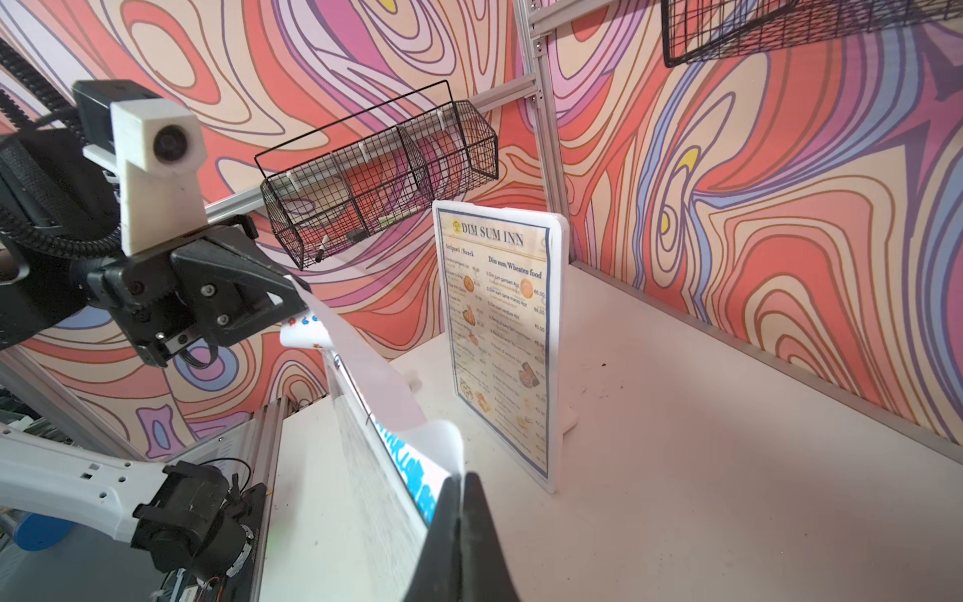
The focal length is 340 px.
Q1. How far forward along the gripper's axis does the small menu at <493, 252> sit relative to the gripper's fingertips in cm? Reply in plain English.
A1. I'd say 29.9 centimeters.

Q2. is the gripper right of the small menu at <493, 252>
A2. No.

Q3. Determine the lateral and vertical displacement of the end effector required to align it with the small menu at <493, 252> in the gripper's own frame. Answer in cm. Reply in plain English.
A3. Move 2.8 centimeters to the right and 3.5 centimeters down.

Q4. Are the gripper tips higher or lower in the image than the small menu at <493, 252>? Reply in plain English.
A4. The gripper tips are lower in the image.

